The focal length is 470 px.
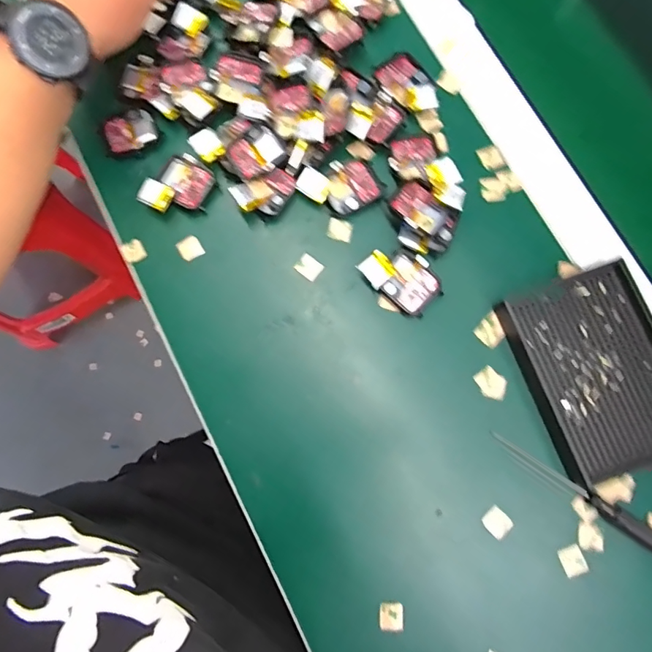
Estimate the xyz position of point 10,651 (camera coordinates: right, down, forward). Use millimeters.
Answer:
(-110, 114, 166)

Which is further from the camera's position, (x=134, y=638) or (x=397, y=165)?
(x=397, y=165)

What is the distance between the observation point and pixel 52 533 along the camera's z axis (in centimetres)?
23.0

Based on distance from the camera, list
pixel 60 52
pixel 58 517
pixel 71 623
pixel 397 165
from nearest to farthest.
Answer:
pixel 71 623, pixel 58 517, pixel 60 52, pixel 397 165

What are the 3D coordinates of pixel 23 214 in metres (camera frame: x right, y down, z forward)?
(-0.214, -0.079, 0.335)

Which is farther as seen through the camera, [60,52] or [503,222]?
[503,222]

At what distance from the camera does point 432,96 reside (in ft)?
1.20

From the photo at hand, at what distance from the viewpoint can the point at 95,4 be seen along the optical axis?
1.026 ft

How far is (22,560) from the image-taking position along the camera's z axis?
19.5 cm

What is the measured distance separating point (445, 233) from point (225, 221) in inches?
6.66

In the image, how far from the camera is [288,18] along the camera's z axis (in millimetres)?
383

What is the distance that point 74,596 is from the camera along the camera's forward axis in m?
0.20

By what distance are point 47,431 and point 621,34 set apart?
5.410 ft

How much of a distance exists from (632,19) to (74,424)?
5.300ft

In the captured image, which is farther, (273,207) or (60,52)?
(273,207)

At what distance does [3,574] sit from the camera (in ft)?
0.60

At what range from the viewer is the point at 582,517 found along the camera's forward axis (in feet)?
1.06

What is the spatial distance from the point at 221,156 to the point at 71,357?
0.90 metres

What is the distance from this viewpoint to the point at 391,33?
0.39 m

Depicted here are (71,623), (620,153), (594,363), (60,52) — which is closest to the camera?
(71,623)

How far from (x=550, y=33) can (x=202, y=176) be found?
1272 millimetres

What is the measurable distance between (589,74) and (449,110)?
113.7cm

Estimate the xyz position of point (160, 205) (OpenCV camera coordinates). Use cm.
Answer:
(-12.6, -9.2, 36.1)
